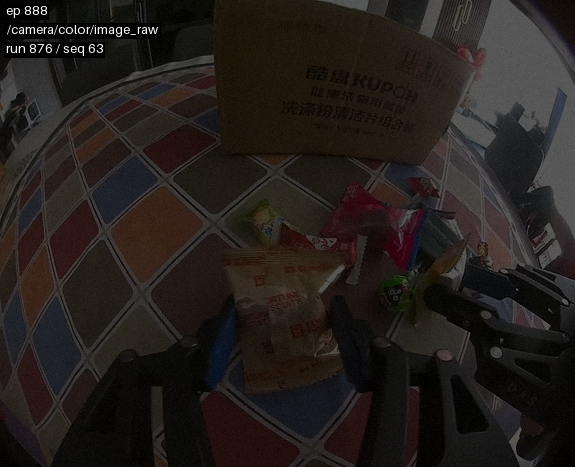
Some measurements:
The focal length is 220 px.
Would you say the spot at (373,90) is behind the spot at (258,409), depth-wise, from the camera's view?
yes

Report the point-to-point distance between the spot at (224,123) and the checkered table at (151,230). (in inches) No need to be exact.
4

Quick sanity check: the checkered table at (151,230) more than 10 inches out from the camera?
no

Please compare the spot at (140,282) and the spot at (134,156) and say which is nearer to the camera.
spot at (140,282)

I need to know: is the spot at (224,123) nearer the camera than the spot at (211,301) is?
no

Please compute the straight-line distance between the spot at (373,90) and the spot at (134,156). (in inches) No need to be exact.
10

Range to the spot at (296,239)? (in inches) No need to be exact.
5

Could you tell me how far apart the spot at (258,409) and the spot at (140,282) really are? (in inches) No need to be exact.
5

